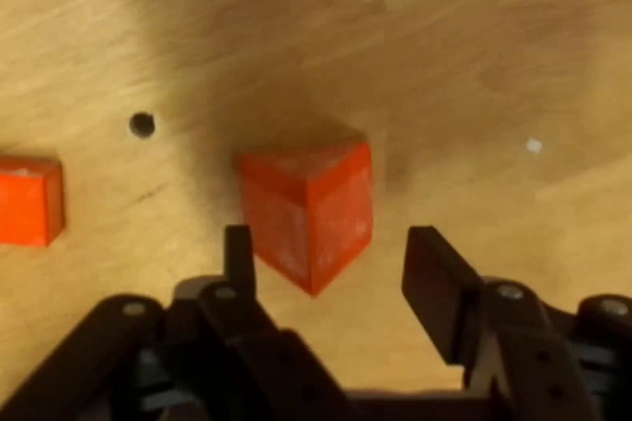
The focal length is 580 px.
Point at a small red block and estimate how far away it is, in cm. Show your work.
Pixel: (1, 205)
Endpoints: (8, 155), (8, 244)
Size in the image = 244 - 155 = 89 px
Physical size ≈ 3.2 cm
Depth = focal length · physical size / size in the image = 580 · 3.2 / 89 = 20.9 cm
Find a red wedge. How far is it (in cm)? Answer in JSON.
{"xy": [308, 202], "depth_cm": 16.9}
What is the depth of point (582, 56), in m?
0.18
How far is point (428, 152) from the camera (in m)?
0.20
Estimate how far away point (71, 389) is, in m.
0.09
